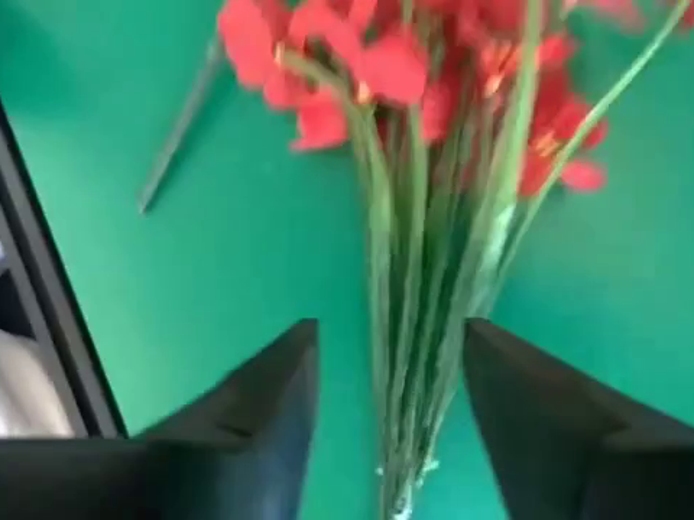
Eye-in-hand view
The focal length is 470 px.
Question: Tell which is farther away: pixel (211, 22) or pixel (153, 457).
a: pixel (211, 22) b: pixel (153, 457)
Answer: a

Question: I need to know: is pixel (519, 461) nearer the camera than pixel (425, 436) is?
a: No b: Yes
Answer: b

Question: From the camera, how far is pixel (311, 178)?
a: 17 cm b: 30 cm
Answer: a

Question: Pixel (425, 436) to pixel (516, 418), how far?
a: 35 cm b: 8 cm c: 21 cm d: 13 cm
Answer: b

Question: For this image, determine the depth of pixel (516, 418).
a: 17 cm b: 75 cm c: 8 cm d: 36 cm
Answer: c

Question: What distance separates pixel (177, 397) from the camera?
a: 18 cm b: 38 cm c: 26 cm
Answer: a

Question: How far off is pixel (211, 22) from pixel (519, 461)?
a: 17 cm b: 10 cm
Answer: a

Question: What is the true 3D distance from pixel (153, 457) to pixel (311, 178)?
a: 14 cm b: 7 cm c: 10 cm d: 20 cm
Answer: a

